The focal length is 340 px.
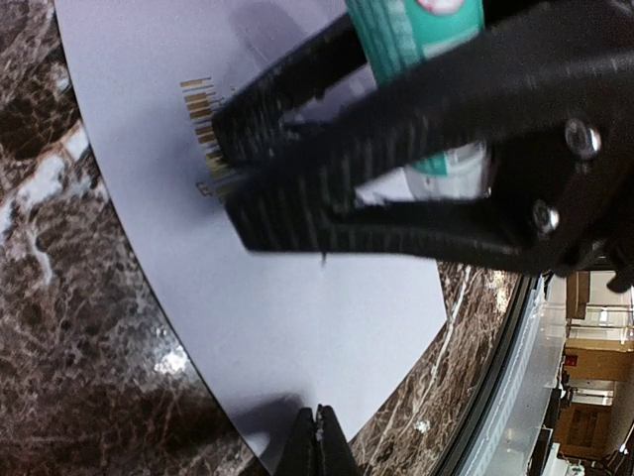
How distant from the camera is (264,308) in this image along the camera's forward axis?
0.288 feet

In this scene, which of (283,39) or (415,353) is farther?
(415,353)

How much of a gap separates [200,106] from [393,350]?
0.11 m

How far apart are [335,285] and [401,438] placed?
9.0 centimetres

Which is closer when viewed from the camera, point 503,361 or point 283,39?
point 283,39

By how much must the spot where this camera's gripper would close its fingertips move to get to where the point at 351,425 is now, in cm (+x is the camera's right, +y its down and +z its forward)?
(1.3, 1.4, 1.8)

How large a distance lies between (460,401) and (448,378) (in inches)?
1.33

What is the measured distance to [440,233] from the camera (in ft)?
0.22

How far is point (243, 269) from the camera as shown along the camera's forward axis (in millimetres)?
84

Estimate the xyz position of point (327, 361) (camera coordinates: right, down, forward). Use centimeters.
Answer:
(0.6, 3.9, 10.3)

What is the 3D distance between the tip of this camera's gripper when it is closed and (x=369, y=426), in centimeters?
3.9

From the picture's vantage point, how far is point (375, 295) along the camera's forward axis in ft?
0.40

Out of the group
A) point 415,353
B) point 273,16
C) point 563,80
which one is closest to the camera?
point 563,80

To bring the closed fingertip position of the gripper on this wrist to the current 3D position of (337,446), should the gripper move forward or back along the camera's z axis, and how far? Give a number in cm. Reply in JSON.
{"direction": "back", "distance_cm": 2.4}

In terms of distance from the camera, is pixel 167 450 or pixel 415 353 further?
pixel 415 353

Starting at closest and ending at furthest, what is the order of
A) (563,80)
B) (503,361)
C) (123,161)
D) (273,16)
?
(563,80), (123,161), (273,16), (503,361)

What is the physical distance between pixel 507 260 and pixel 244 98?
0.07m

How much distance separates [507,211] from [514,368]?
0.932 feet

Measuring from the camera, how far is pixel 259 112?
7.7 cm

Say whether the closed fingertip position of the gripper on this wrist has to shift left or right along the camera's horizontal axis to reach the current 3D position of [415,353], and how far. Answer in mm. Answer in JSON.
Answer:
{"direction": "right", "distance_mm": 45}

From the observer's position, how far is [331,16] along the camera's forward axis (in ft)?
0.36

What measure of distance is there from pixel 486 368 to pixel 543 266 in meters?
0.19

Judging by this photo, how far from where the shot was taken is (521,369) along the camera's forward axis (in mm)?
293

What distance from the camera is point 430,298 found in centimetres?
15.0

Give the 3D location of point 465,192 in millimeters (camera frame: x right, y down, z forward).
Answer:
(36, -11, 73)

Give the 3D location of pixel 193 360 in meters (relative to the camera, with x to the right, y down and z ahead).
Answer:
(-0.027, 0.028, 0.074)

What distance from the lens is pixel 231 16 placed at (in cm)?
8.2
